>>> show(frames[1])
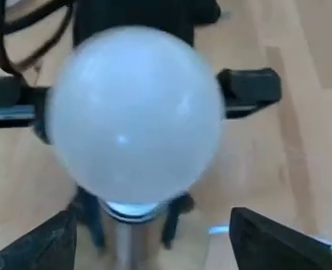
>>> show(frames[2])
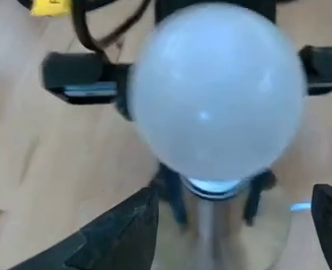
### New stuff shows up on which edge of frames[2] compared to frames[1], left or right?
Left.

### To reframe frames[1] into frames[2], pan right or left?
Left.

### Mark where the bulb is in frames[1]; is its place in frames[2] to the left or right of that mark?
Right.

